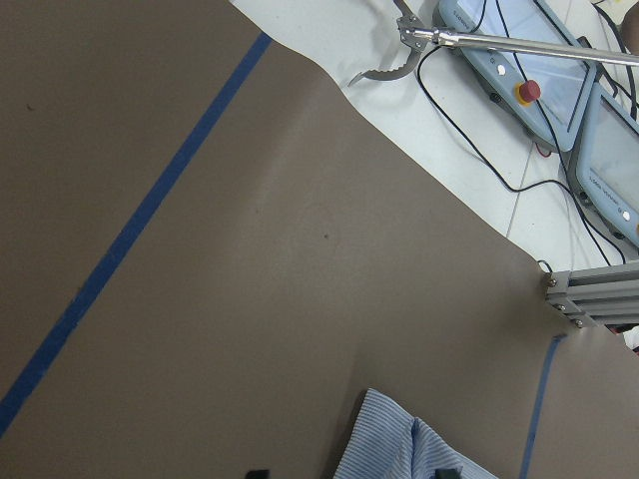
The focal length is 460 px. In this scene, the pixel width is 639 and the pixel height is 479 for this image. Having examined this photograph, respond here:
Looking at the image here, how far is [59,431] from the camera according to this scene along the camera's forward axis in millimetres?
248

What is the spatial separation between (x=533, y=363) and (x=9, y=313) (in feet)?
1.432

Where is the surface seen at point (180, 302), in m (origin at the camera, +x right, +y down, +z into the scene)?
(-0.088, 0.038, 0.294)

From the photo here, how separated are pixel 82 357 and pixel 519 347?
0.379 m

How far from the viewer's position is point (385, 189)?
400mm

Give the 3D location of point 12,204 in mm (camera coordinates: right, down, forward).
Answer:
(-171, -21, 257)

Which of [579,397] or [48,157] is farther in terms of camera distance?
[579,397]

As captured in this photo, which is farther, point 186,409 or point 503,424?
point 503,424

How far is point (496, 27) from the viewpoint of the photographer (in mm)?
657

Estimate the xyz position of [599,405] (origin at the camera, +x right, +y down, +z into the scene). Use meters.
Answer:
(0.301, 0.176, 0.498)

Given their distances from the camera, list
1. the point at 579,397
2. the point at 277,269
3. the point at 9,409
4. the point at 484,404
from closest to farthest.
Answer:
1. the point at 9,409
2. the point at 277,269
3. the point at 484,404
4. the point at 579,397

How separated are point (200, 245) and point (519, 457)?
1.130 ft

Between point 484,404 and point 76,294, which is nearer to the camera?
point 76,294

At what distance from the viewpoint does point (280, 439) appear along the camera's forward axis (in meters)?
0.310

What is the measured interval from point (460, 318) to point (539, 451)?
0.154m

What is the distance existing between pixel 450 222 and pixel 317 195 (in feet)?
0.473

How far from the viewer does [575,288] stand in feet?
1.471

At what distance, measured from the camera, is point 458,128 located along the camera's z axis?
62.3 cm

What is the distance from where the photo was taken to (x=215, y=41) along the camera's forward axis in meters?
0.341

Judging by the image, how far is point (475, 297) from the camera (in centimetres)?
43.1

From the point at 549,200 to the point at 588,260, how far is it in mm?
119

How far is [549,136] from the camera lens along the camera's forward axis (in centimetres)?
67.4

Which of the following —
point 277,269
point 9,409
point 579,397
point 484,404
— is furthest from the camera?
point 579,397
